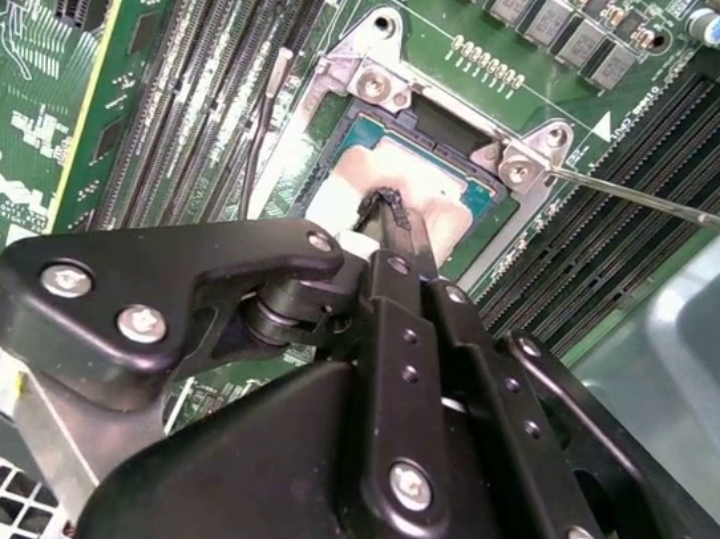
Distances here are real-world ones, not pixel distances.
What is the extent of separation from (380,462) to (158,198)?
0.398 feet

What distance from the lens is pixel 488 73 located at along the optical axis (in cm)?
14.0

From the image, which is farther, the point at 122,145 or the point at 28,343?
the point at 122,145

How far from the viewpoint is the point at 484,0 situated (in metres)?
0.125

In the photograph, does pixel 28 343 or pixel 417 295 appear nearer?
pixel 28 343

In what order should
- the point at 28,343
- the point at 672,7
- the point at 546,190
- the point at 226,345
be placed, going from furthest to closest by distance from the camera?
the point at 546,190, the point at 672,7, the point at 226,345, the point at 28,343

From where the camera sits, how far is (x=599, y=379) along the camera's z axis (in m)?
0.183

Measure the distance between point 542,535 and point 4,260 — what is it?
79mm

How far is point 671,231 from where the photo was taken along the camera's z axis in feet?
0.529

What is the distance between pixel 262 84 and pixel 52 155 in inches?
2.74

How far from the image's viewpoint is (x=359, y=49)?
0.136 metres

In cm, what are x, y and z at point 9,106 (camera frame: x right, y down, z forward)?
(-10.0, -4.7, 14.7)

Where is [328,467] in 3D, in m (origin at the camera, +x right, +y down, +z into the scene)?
(-0.004, 0.027, 0.070)

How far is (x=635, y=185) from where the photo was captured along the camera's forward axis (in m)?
0.154

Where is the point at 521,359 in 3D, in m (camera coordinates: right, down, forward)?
(0.036, 0.020, 0.118)

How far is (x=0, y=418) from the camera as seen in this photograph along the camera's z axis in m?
0.077

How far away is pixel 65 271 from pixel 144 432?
25 mm

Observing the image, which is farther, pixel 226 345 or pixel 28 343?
pixel 226 345

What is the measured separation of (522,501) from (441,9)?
0.114 m

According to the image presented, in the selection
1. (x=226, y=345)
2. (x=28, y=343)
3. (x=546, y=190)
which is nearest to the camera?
(x=28, y=343)

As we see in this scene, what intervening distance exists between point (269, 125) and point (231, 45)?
0.023 meters

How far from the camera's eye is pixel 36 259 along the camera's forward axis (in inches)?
2.81

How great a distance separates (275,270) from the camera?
104mm
